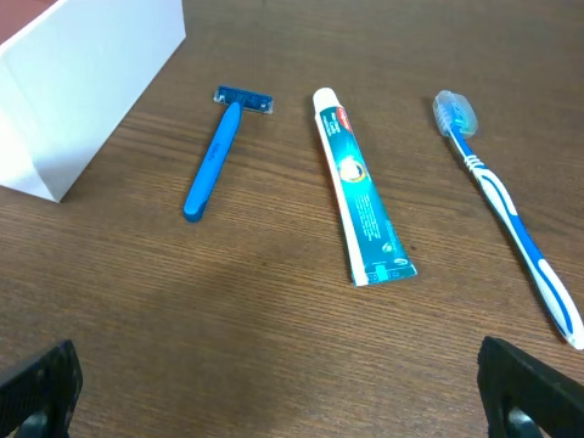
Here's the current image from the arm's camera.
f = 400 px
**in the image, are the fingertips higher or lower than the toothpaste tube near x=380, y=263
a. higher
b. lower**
b. lower

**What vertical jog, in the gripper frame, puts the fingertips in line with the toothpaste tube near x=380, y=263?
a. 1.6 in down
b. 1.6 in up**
a. 1.6 in down

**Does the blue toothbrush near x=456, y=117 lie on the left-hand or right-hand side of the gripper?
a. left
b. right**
b. right

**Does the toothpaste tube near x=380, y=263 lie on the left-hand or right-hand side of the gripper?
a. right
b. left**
a. right

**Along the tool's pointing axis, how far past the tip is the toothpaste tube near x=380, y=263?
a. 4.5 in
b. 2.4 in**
a. 4.5 in

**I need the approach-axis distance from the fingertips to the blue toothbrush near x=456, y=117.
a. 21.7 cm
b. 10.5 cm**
a. 21.7 cm

